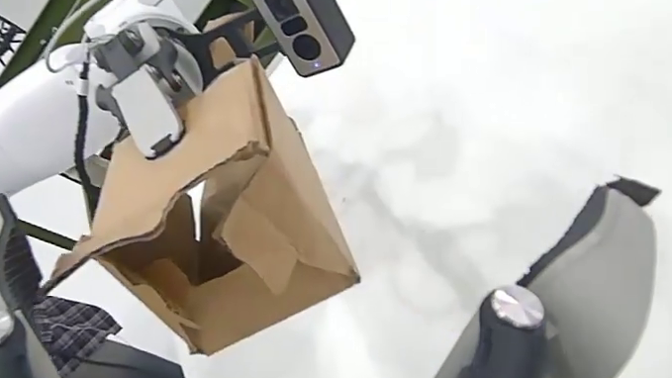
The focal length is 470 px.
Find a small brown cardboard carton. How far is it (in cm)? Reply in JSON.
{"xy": [267, 251], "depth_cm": 18.0}
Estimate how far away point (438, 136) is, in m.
0.385
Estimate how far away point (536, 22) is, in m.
0.363
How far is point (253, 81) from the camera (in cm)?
20.7
